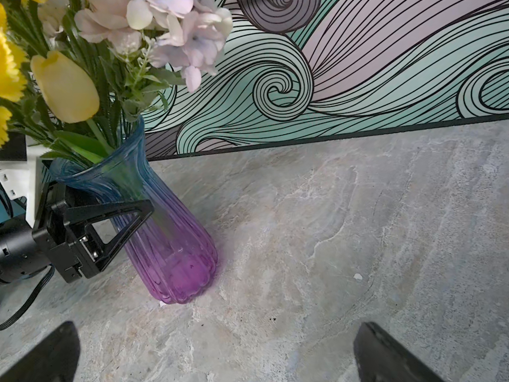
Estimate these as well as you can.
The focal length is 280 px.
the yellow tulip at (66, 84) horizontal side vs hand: left
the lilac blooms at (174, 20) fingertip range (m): 0.19
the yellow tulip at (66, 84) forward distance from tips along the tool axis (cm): 13
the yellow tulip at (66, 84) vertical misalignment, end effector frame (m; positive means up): 0.06
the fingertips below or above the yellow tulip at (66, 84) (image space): below
